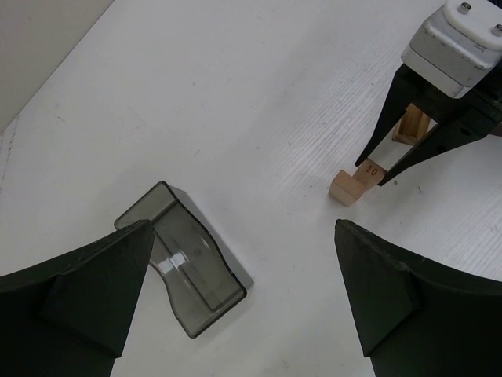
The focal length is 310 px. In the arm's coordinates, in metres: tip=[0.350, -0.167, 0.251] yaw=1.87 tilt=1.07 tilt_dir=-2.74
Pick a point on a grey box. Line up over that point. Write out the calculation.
Grey box: pixel (188, 275)
Where the gripper would land: (287, 238)
Gap right in the picture ≈ -0.128 m
Gap up in the picture ≈ -0.045 m
Picture right, in the arm's axes = (cos(yaw), sin(yaw)) = (cos(1.87), sin(1.87)) = (-0.295, 0.956)
Picture up, in the arm's axes = (-sin(yaw), cos(yaw)) = (-0.956, -0.295)
Move = gap right * picture right + gap up * picture up = -0.128 * (-0.295, 0.956) + (-0.045) * (-0.956, -0.295) = (0.081, -0.109) m
New position = tip + move = (0.350, -0.167) + (0.081, -0.109) = (0.431, -0.276) m
Length of the move = sqrt(0.081^2 + (-0.109)^2) = 0.136 m
Lined up before moving (within 0.02 m)? 0.136 >= 0.02, so no
